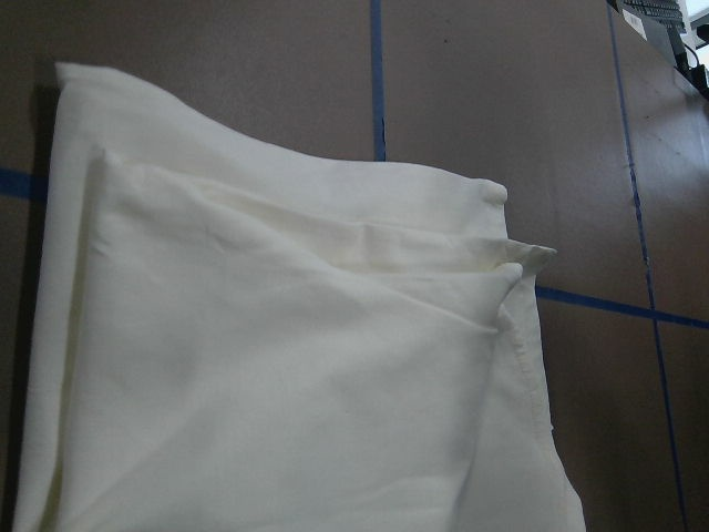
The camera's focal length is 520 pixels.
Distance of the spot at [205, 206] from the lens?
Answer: 23.6 cm
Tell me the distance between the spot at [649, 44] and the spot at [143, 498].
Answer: 84.8 cm
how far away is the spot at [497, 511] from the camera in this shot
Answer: 33.1 cm
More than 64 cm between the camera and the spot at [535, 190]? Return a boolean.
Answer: false
